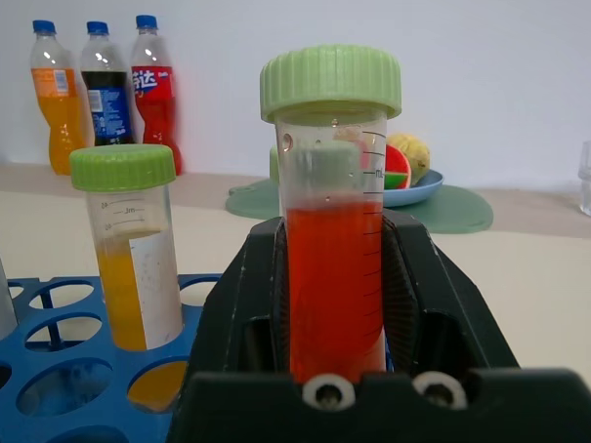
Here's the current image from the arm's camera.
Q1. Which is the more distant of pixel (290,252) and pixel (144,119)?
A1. Pixel (144,119).

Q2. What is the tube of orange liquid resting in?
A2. The tube of orange liquid is in a blue rack.

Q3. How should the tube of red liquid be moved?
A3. Keep it upright and grip it gently but firmly so it doesn't slip or spill.

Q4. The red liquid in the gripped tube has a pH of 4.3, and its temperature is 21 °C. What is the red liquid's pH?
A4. The red liquid's pH is 4.3.

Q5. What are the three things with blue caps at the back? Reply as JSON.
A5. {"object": "soda bottles"}

